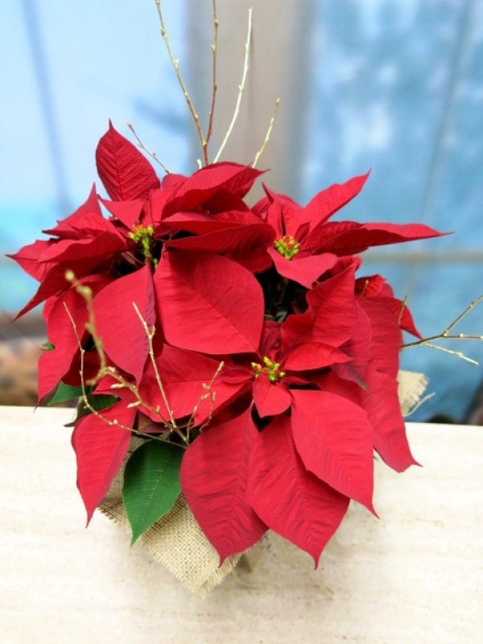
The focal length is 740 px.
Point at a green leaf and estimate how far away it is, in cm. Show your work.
Pixel: (150, 484)
Edge pixels: (131, 545), (163, 443)
Size in pixels = sqrt((163 - 131)**2 + (545 - 443)**2) = 107 px
Real size ~ 9.0 cm
Distance = focal length * real size / size in pixels = 740 * 9.0 / 107 = 62.2 cm
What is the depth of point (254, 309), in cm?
58.9
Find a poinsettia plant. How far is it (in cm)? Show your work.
Pixel: (222, 347)
Edge pixels: (93, 189), (370, 508)
Size in pixels = sqrt((370 - 93)**2 + (508 - 189)**2) = 422 px
Real size ~ 34.1 cm
Distance = focal length * real size / size in pixels = 740 * 34.1 / 422 = 59.8 cm
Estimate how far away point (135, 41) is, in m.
0.936
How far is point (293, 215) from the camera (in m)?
0.670
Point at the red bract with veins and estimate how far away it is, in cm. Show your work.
Pixel: (322, 235)
Edge pixels: (275, 235), (435, 230)
Size in pixels = sqrt((435 - 275)**2 + (235 - 230)**2) = 160 px
Real size ~ 13.7 cm
Distance = focal length * real size / size in pixels = 740 * 13.7 / 160 = 63.4 cm
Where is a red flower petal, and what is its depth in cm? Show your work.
Pixel: (291, 492)
Edge pixels: (259, 434), (322, 550)
Size in pixels = sqrt((322 - 259)**2 + (550 - 434)**2) = 132 px
Real size ~ 10.3 cm
Distance = focal length * real size / size in pixels = 740 * 10.3 / 132 = 57.7 cm
